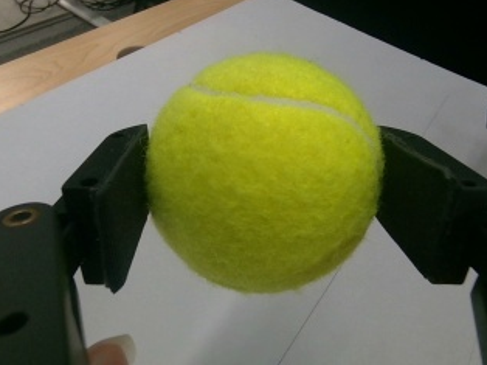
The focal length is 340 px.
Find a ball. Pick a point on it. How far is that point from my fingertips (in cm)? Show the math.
Where the fingertips would meet: pixel (253, 163), depth ≈ 10.8 cm
Ball: pixel (264, 180), depth ≈ 8.1 cm
Forward = object depth - fingertip depth = 8.1 - 10.8 = -2.7 cm
Right of the fingertips ≈ 0.1 cm
Down from the fingertips ≈ 0.5 cm
Distance = √(forward² + right² + down²) = √((-2.7)² + 0.1² + 0.5²) = 2.7 cm
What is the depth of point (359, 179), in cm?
8.7
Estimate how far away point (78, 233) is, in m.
0.077
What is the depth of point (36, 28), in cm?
163.9
